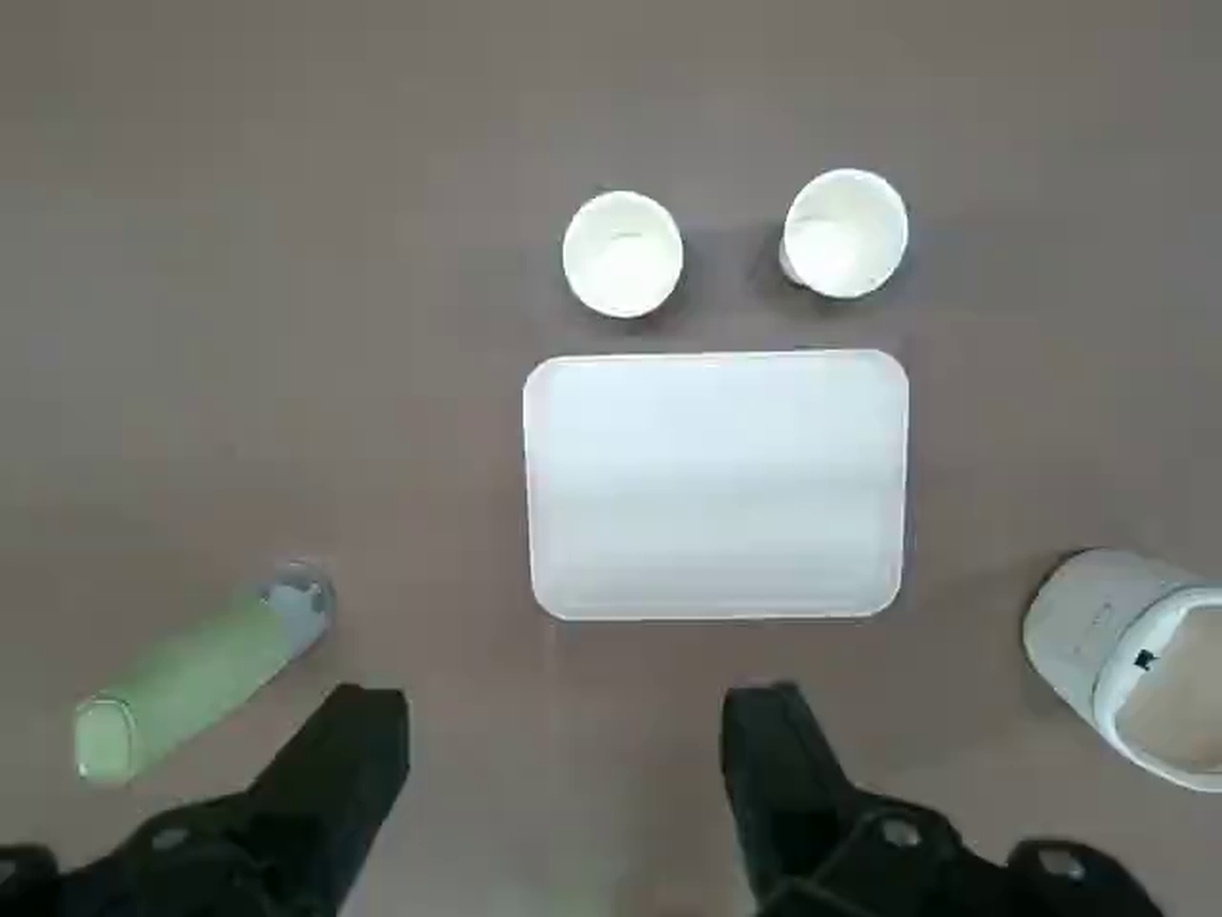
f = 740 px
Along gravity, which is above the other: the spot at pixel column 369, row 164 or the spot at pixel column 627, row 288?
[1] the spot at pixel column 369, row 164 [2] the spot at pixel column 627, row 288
2
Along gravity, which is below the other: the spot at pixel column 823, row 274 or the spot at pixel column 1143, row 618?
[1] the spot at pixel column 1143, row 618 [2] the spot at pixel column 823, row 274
2
